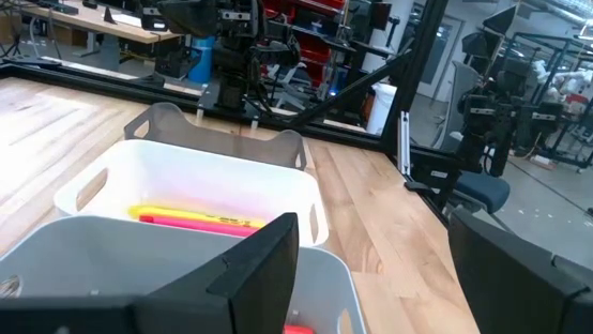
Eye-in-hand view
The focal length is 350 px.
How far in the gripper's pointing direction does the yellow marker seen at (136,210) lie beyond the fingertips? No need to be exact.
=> 0.22 meters.
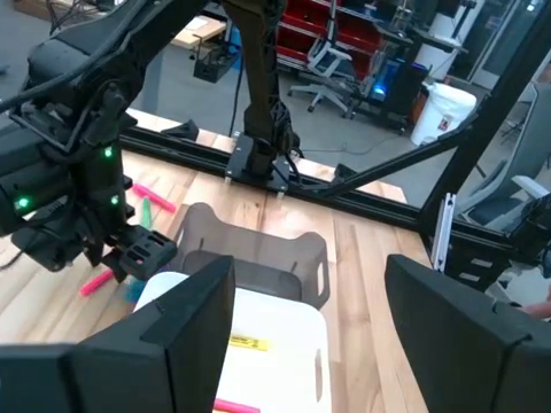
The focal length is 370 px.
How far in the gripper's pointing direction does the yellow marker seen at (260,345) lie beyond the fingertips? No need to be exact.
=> 0.27 meters.
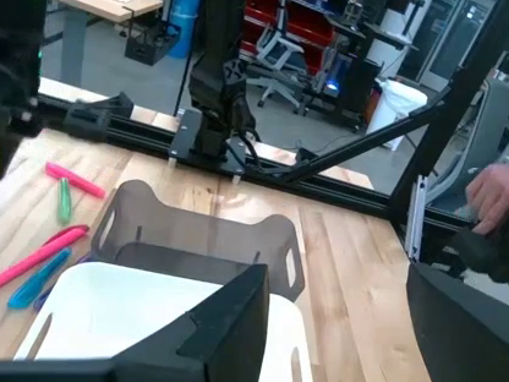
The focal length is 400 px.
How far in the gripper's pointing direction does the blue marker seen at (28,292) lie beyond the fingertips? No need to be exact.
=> 0.21 meters.
